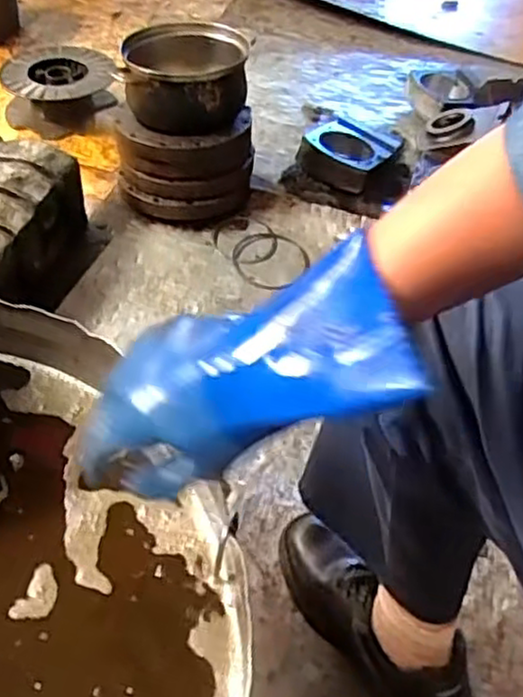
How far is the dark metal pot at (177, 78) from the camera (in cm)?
131.6
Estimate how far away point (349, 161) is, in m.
1.42
